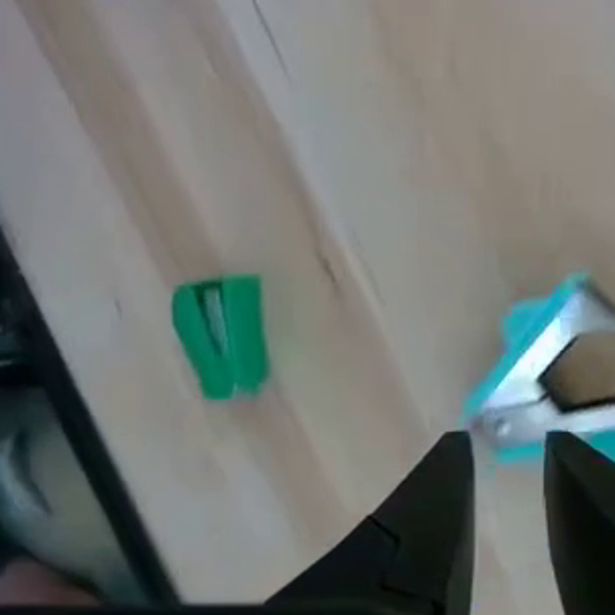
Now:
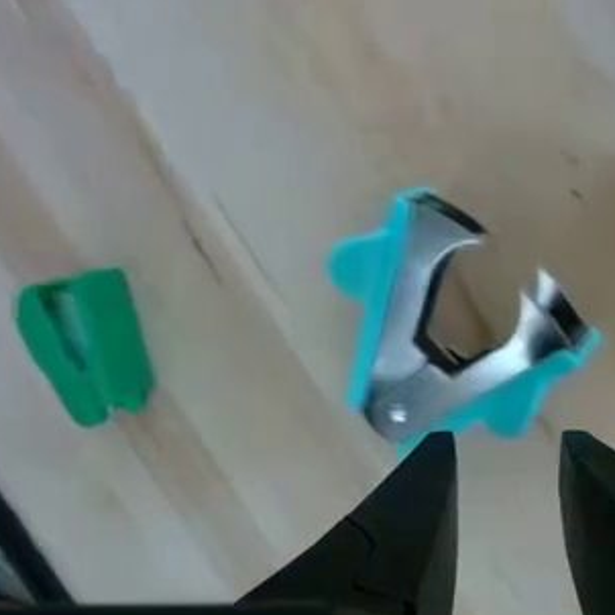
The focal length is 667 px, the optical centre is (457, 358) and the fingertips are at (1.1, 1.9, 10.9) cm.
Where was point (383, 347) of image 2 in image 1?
[507, 379]
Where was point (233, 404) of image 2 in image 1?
[334, 396]
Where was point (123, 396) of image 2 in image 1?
[247, 377]
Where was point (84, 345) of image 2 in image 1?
[221, 334]
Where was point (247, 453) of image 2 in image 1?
[340, 438]
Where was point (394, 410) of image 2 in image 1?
[500, 427]
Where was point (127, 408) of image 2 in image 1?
[246, 388]
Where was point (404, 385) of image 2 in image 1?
[515, 410]
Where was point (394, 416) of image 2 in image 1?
[499, 431]
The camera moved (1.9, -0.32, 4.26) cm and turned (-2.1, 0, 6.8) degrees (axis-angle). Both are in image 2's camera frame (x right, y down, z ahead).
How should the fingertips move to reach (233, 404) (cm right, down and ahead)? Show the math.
In image 1: (334, 396)
Lens distortion: small
Corrected for the turn = (334, 396) rotated by (2.1, 0, -6.8) degrees = (338, 386)
Parallax in x = 338 − 233 = 105 px
Pixels from centre = 338 − 457 = -119 px
Depth = (focal length × move right − pixels from centre × move ahead) ÷ parallax = (667 × 1.9 − (-119) × 4.26) ÷ 105 = (1267.3 − (-506.94)) ÷ 105 = 1774.24 ÷ 105 = 16.9 cm
Right of the camera = (x − centre x) × depth ÷ focal length = (233 − 457) × 16.9 ÷ 667 = -5.7 cm
Down from the camera = (y − centre y) × depth ÷ focal length = (404 − 358) × 16.9 ÷ 667 = 1.2 cm
From the fingertips = (right, down, depth) − fingertips = (-5.7, 1.2, 16.9) − (1.1, 1.9, 10.9) = (-6.8, -0.7, 6.0) cm
Between the fingers? no
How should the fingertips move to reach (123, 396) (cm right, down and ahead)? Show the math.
In image 1: (247, 377)
Lens distortion: small
Corrected for the turn = (247, 377) rotated by (2.1, 0, -6.8) degrees = (249, 377)
Parallax in x = 249 − 123 = 126 px
Pixels from centre = 249 − 457 = -208 px
Depth = (focal length × move right − pixels from centre × move ahead) ÷ parallax = (667 × 1.9 − (-208) × 4.26) ÷ 126 = (1267.3 − (-886.08)) ÷ 126 = 2153.38 ÷ 126 = 17.1 cm
Right of the camera = (x − centre x) × depth ÷ focal length = (123 − 457) × 17.1 ÷ 667 = -8.6 cm
Down from the camera = (y − centre y) × depth ÷ focal length = (396 − 358) × 17.1 ÷ 667 = 1.0 cm
From the fingertips = (right, down, depth) − fingertips = (-8.6, 1.0, 17.1) − (1.1, 1.9, 10.9) = (-9.7, -0.9, 6.2) cm
Between the fingers? no
